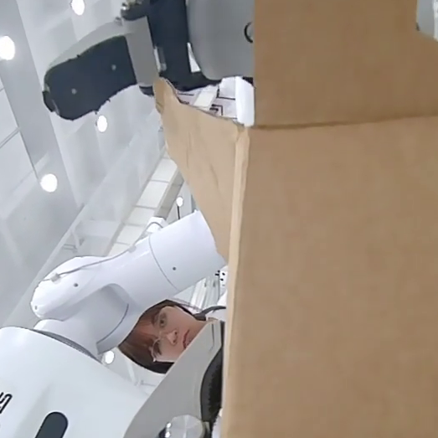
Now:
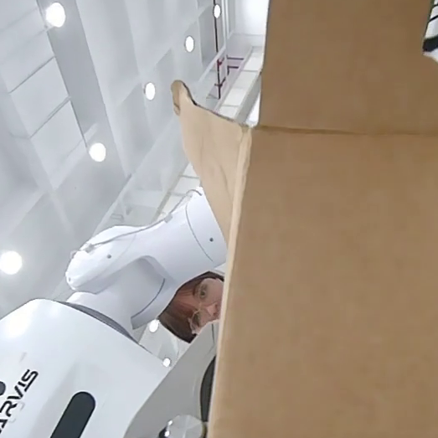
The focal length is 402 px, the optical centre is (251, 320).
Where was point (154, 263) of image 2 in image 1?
[119, 290]
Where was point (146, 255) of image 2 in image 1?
[112, 283]
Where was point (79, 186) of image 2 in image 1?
[29, 216]
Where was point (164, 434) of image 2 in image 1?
on the gripper
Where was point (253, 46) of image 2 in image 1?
hidden
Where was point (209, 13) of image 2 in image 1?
hidden
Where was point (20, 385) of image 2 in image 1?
out of view
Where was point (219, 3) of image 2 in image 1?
hidden
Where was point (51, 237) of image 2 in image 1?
out of view
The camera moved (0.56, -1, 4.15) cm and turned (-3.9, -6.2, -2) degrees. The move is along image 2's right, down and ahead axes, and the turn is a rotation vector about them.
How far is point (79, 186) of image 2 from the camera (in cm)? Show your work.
Same point in image 1: (29, 216)
Lens distortion: small
Corrected for the turn = (29, 216) rotated by (3.9, 6.2, 2) degrees = (83, 186)
Parallax in x = 83 - 79 = 4 px, too small to triangulate
Depth by eye ≈ 476.3 cm
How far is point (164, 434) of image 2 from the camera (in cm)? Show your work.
Same point in image 1: it moves with the camera, so can't triangulate
Depth by eye ≈ 8.3 cm
